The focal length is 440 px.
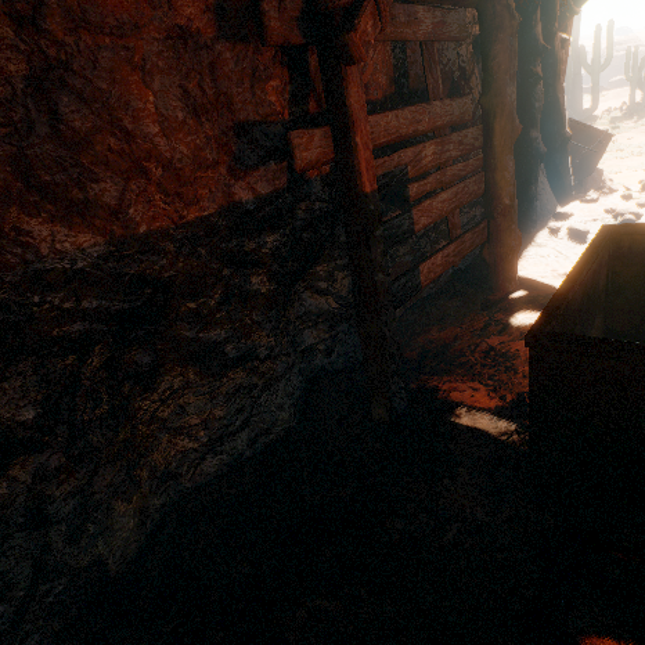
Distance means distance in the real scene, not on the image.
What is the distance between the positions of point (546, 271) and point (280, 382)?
390 centimetres

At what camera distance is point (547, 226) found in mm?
6891

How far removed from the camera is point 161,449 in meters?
3.24

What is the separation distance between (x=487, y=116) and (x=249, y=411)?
3.79 m

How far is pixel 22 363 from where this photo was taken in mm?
2303

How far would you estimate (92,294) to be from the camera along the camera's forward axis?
251cm

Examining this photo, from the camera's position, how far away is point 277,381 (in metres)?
3.90

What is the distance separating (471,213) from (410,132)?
2847 mm

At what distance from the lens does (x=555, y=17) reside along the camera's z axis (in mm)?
6188

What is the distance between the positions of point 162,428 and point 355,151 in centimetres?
238

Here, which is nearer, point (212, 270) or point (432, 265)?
point (212, 270)

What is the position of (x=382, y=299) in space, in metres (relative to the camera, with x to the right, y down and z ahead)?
(0.45, -0.17, 3.37)

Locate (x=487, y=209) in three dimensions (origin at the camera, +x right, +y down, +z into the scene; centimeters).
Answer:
(186, -127, 503)

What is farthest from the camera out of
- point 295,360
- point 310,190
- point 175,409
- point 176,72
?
point 295,360

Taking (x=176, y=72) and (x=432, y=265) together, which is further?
(x=432, y=265)

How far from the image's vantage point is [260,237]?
10.7ft

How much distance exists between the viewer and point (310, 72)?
304 centimetres

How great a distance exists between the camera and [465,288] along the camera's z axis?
19.1 ft

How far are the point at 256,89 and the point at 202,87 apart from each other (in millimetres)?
379

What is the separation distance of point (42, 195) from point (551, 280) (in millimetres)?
5265

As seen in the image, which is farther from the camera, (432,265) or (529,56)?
(529,56)

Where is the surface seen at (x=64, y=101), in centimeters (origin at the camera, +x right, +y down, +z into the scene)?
(-126, -107, 212)

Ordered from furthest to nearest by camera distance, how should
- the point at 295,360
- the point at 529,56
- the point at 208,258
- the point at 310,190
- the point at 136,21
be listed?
1. the point at 529,56
2. the point at 295,360
3. the point at 310,190
4. the point at 208,258
5. the point at 136,21
